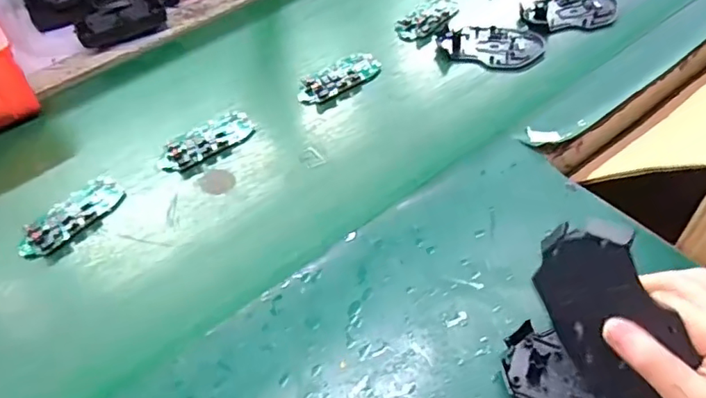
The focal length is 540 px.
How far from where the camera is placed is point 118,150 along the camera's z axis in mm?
595

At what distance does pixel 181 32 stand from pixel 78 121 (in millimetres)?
178

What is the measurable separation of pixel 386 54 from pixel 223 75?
0.208m

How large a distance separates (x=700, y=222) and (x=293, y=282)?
312 millimetres

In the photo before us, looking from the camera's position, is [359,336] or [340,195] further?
[340,195]

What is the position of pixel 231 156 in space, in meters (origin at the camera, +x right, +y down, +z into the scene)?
(-0.122, -0.042, 0.542)

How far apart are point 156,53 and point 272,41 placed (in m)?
0.148

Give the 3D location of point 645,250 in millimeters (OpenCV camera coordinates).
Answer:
(228, 40, 420)

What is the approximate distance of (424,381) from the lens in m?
0.366

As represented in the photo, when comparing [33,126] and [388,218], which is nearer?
[388,218]

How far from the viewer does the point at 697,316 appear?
0.990ft

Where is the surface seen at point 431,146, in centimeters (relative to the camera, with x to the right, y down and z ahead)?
(7.3, -4.9, 50.3)

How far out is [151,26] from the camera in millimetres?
693

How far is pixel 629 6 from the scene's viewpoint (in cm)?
63.9

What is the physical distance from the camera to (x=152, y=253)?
0.458 m

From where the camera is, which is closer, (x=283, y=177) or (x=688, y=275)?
(x=688, y=275)

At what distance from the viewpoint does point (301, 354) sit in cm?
38.7

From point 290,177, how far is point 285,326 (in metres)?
0.150

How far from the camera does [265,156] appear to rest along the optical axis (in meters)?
0.528

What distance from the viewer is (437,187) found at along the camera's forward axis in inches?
18.57

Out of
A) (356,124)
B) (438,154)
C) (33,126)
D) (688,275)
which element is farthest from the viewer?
(33,126)

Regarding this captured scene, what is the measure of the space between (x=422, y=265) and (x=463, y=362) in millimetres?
82

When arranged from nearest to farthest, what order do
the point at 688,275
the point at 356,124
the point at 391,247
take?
the point at 688,275, the point at 391,247, the point at 356,124
